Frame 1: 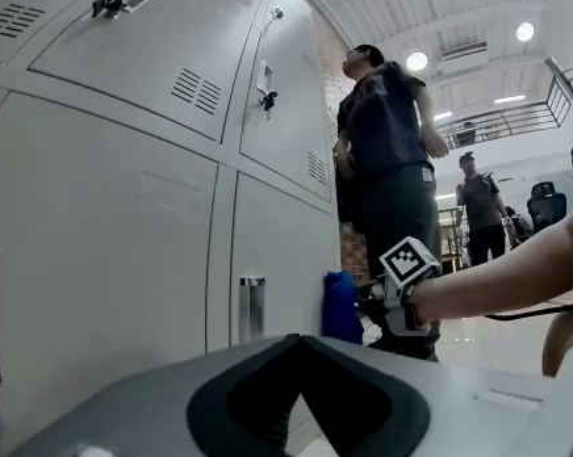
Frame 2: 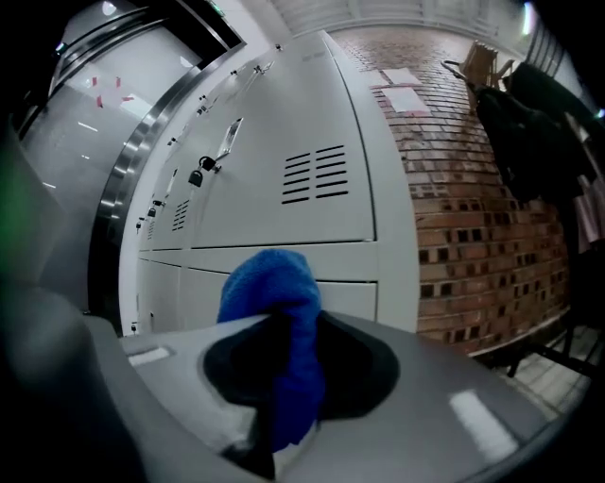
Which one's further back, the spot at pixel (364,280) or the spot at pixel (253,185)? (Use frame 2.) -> spot at pixel (253,185)
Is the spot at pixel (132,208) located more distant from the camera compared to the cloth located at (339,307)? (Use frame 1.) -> no
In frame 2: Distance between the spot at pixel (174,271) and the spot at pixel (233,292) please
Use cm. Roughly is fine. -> 24
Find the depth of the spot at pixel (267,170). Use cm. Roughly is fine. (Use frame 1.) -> 32
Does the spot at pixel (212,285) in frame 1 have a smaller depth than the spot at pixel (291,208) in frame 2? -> no
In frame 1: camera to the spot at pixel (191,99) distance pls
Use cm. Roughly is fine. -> 24
